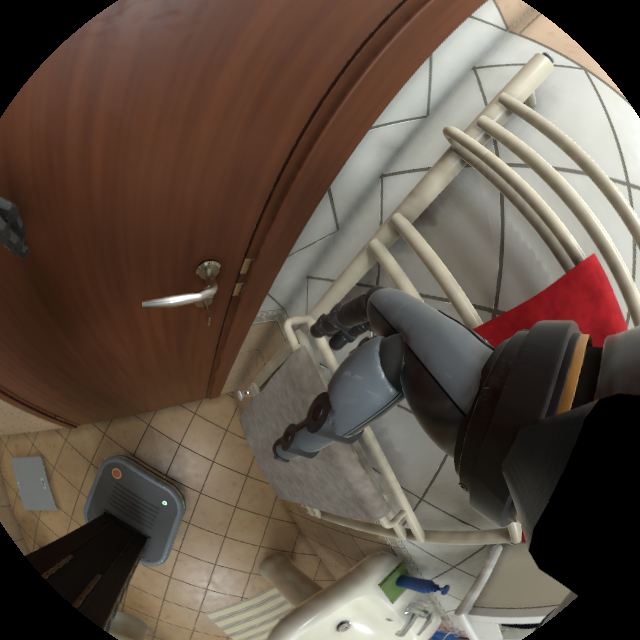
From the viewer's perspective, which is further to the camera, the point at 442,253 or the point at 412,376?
the point at 442,253

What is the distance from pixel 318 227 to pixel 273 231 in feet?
0.32

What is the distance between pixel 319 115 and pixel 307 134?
0.03 m

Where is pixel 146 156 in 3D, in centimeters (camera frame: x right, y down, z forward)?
(-18.9, -17.8, 15.0)

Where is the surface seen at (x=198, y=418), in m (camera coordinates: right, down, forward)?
(-0.666, 0.540, 1.048)

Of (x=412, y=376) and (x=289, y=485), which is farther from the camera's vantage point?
(x=289, y=485)

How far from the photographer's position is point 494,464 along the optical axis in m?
0.03

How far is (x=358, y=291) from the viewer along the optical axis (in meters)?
0.42

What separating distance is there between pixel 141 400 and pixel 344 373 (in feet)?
3.46

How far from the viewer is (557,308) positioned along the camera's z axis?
3.97 inches

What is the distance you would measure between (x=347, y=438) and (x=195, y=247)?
33.8cm

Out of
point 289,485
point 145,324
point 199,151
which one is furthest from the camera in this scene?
point 289,485

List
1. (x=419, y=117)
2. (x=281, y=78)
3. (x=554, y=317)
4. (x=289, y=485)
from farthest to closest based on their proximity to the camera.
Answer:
(x=289, y=485) > (x=419, y=117) > (x=281, y=78) > (x=554, y=317)

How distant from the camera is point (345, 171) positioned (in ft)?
1.00

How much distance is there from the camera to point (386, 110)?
21.5cm

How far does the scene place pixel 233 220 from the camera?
0.987ft

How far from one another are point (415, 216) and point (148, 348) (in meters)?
0.63

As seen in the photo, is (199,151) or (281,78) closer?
(281,78)

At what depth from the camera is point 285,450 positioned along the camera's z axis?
0.12 m

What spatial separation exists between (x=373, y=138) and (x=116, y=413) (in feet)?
4.46

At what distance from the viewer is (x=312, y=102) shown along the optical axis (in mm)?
182

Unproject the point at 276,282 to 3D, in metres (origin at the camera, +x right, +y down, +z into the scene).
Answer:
(-0.098, -0.084, 0.501)

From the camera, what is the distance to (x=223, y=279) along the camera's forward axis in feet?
1.33
